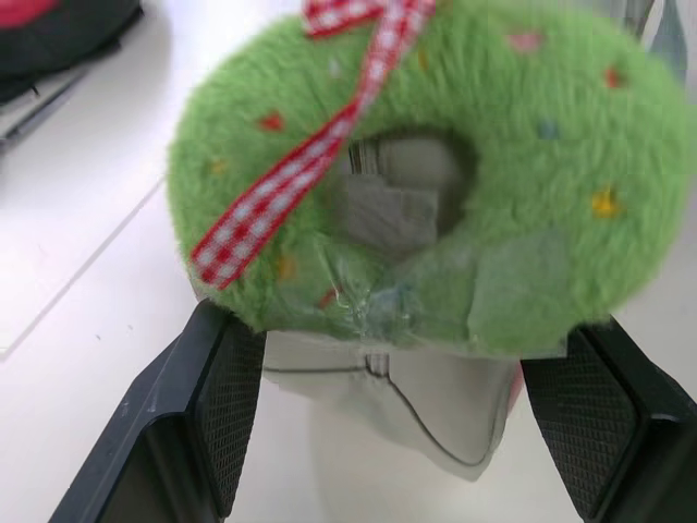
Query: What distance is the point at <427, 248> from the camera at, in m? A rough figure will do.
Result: That's 0.07 metres.
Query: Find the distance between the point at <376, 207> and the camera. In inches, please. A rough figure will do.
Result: Roughly 3 inches.
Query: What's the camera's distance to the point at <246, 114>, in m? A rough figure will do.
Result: 0.06 metres, roughly.
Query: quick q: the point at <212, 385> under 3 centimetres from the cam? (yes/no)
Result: no
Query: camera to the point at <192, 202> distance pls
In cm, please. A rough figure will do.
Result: Looks like 6 centimetres.
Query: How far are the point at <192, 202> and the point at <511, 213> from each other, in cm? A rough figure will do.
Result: Around 5 centimetres, point to point.
